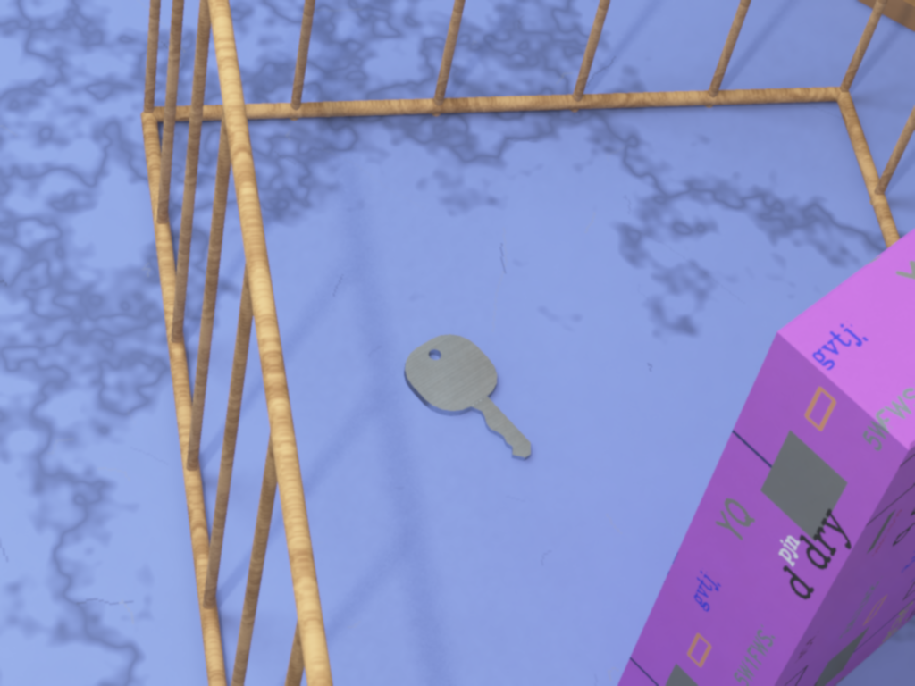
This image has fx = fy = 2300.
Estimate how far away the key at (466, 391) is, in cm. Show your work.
Real size ~ 4.9 cm
Endpoints: (421, 346), (530, 455)
Apparent size = sqrt((530 - 421)**2 + (455 - 346)**2) = 154 px
Distance from the camera = focal length * real size / apparent size = 2300 * 4.9 / 154 = 73.2 cm
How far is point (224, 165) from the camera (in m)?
0.557
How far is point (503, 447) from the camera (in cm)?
69.8
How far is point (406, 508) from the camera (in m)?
0.680
